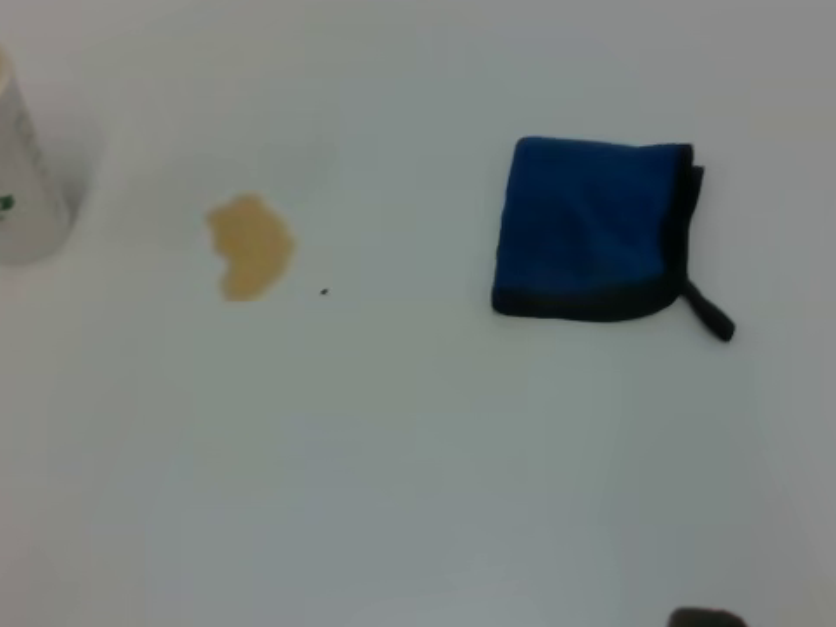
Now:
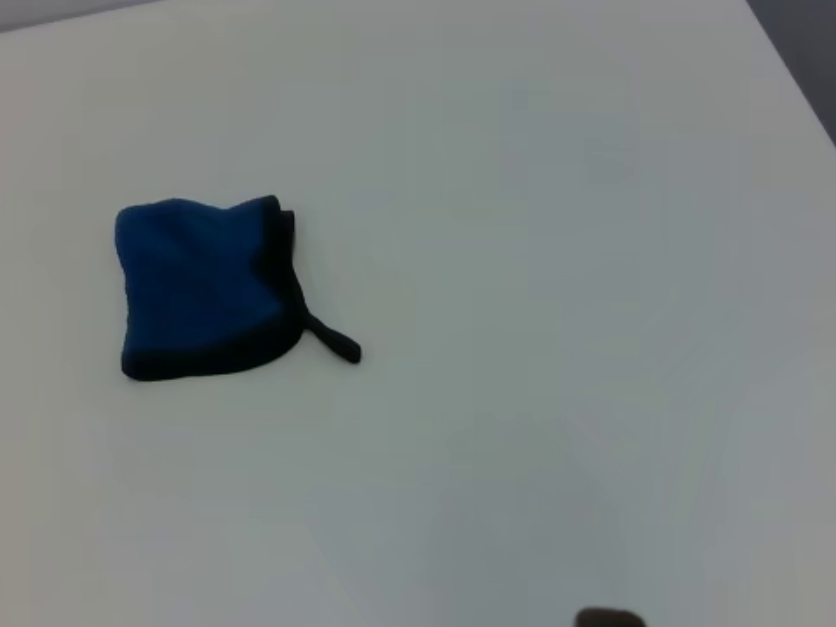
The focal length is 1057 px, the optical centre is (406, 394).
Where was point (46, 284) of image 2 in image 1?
[431, 195]
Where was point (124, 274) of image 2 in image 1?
[505, 202]
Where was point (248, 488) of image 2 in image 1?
[587, 440]
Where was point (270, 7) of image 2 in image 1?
out of view
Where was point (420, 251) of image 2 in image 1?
[820, 241]
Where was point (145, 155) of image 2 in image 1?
[550, 86]
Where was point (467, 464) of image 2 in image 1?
[826, 477]
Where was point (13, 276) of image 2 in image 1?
[402, 180]
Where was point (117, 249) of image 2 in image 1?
[509, 174]
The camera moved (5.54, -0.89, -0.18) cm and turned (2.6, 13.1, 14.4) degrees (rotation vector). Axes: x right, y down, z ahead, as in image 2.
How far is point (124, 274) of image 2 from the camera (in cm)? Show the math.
Match in image 1: (505, 202)
Lens distortion: small
With the camera's turn undone = (505, 202) rotated by (-2.6, -13.1, -14.4) degrees = (220, 261)
Disparity in x = 220 - 124 = 96 px
Pixels from centre = 220 - 406 = -186 px
Depth = (focal length * move right - pixels from centre * move ahead) / disparity = (1057 * 5.54 - (-186) * (-0.18)) / 96 = (5855.78 - 33.48) / 96 = 5822.3 / 96 = 60.6 cm
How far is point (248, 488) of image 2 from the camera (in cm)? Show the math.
Match in image 1: (587, 440)
Lens distortion: small
With the camera's turn undone = (587, 440) rotated by (-2.6, -13.1, -14.4) degrees = (358, 471)
Disparity in x = 358 - 248 = 110 px
Pixels from centre = 358 - 406 = -48 px
Depth = (focal length * move right - pixels from centre * move ahead) / disparity = (1057 * 5.54 - (-48) * (-0.18)) / 110 = (5855.78 - 8.64) / 110 = 5847.14 / 110 = 53.2 cm
